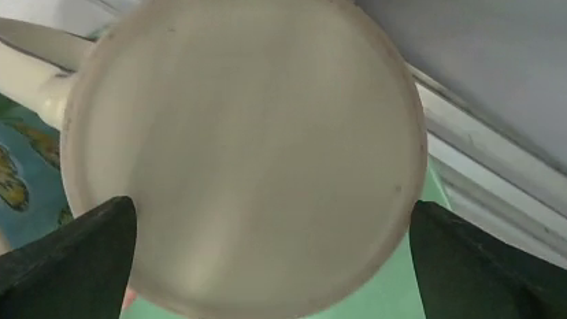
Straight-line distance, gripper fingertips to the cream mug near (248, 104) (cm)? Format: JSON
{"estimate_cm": 3.0}
